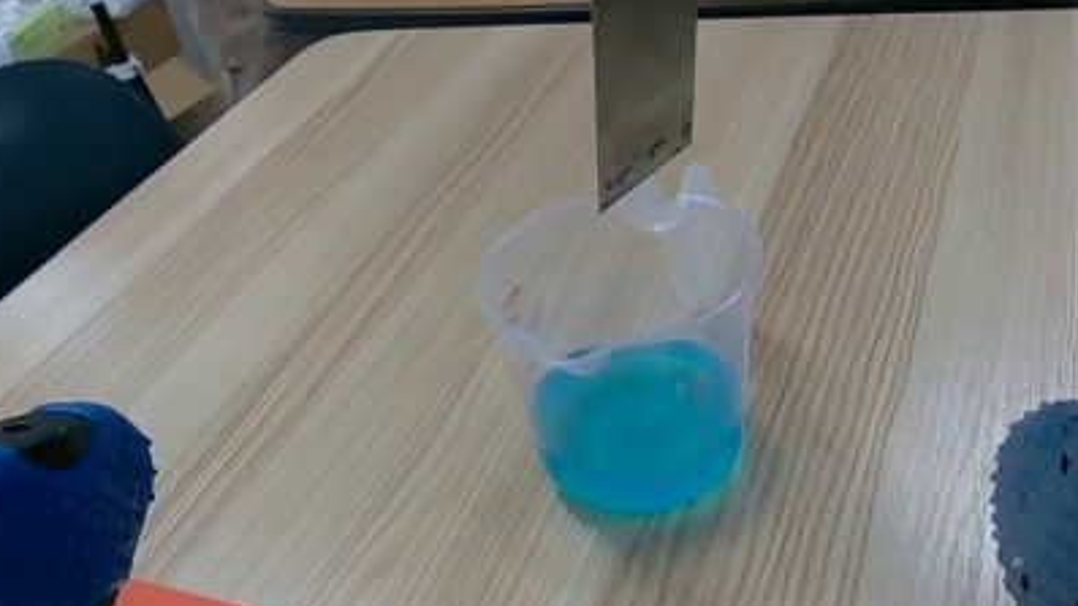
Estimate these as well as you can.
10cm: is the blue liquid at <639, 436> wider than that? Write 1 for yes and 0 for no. 0
